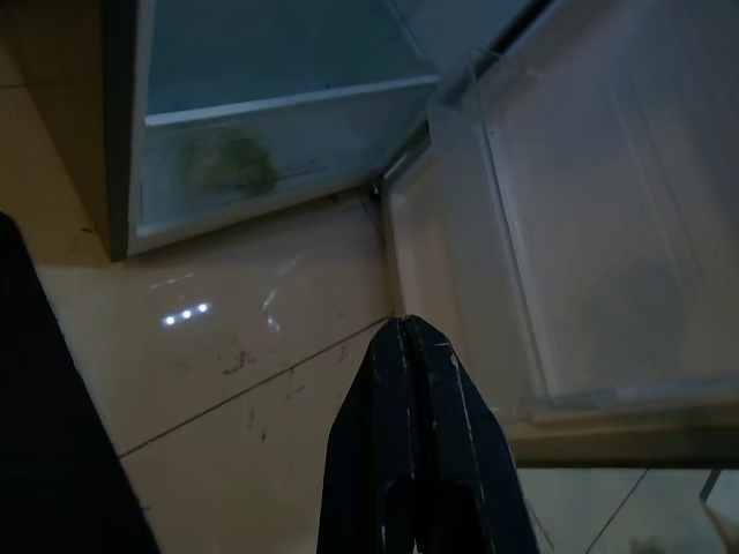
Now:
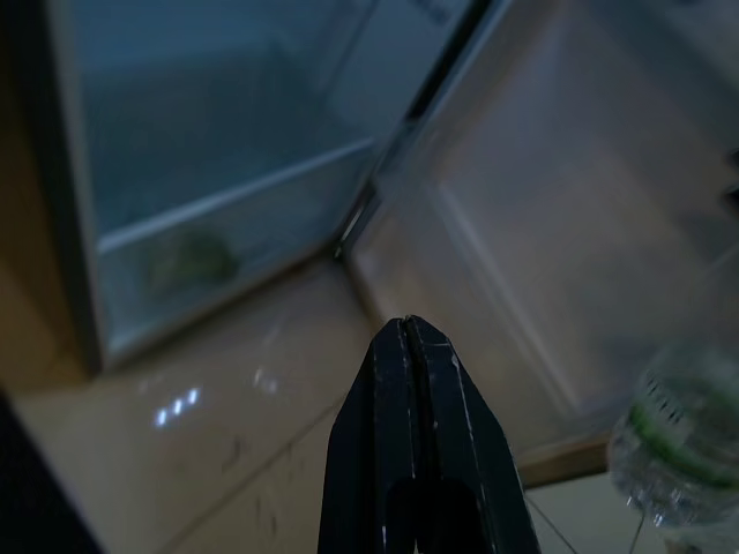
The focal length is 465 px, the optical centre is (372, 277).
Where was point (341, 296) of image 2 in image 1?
[369, 236]
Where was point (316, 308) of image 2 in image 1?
[343, 243]
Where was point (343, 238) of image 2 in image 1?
[385, 177]
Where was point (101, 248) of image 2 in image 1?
[149, 121]
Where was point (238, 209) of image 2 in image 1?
[289, 118]
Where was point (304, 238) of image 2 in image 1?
[345, 168]
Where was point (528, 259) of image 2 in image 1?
[574, 230]
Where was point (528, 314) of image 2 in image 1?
[560, 287]
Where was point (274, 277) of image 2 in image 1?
[307, 203]
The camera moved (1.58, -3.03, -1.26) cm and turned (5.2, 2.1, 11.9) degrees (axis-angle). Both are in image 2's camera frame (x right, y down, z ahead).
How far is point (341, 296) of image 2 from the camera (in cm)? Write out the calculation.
Match in image 1: (369, 236)
Lens distortion: small
With the camera's turn undone = (369, 236) rotated by (-5.2, -2.1, -11.9) degrees = (348, 281)
Disparity in y = 281 - 296 = -15 px
Pixels from centre = 281 - 277 = 4 px
Depth = (focal length * move down - pixels from centre * move ahead) / disparity = (465 * (-3.03) - 4 * (-1.26)) / (-15) = (-1408.95 - (-5.04)) / (-15) = -1403.91 / (-15) = 93.6 cm
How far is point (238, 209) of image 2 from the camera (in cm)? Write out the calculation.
Match in image 1: (289, 118)
Lens distortion: small
With the camera's turn undone = (289, 118) rotated by (-5.2, -2.1, -11.9) degrees = (247, 184)
Disparity in y = 184 - 209 = -25 px
Pixels from centre = 184 - 277 = -93 px
Depth = (focal length * move down - pixels from centre * move ahead) / disparity = (465 * (-3.03) - (-93) * (-1.26)) / (-25) = (-1408.95 - 117.18) / (-25) = -1526.13 / (-25) = 61.0 cm
